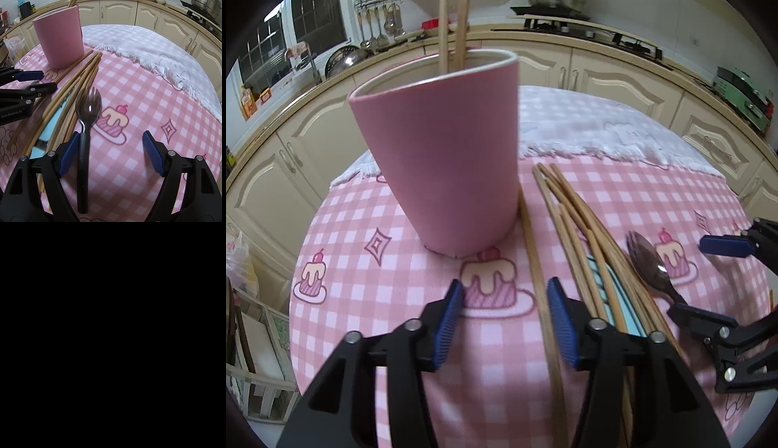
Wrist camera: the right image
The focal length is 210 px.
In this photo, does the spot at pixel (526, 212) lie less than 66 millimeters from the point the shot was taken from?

No.

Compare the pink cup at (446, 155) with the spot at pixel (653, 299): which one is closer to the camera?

The pink cup at (446, 155).

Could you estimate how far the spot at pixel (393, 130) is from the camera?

62 millimeters.

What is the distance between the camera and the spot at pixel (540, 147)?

195 millimeters.

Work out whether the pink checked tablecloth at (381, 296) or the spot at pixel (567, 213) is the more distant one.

The spot at pixel (567, 213).

